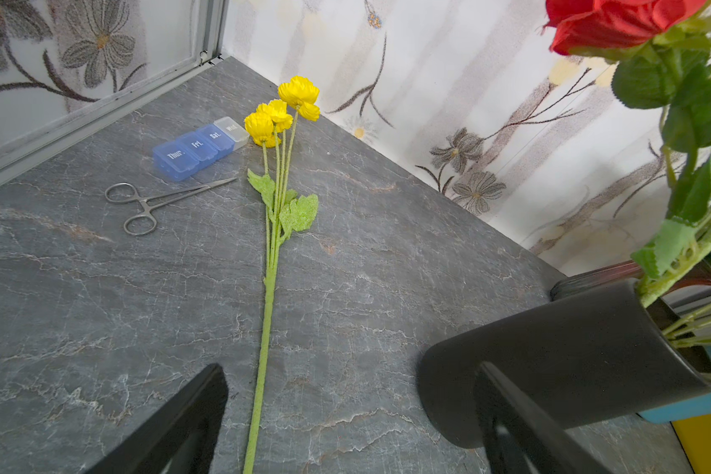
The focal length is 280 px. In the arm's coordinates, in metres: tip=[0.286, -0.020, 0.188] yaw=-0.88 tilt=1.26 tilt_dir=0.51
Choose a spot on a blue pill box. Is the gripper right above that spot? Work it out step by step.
Blue pill box: at (204, 145)
Where the gripper would land: (230, 443)
Gap right in the picture ≈ -0.105 m
Gap up in the picture ≈ 0.254 m
Picture right, in the arm's axes = (cos(yaw), sin(yaw)) = (cos(-0.88), sin(-0.88)) = (0.637, -0.771)
Picture up, in the arm's axes = (-sin(yaw), cos(yaw)) = (0.771, 0.637)
Move = gap right · picture right + gap up · picture up = -0.105 · (0.637, -0.771) + 0.254 · (0.771, 0.637) = (0.129, 0.243) m
Goal = tip + move = (0.286, -0.020) + (0.129, 0.243) = (0.415, 0.223) m
Distance to move = √(0.129² + 0.243²) = 0.275 m
Lined up (within 0.02 m)? 0.275 ≥ 0.02, so no
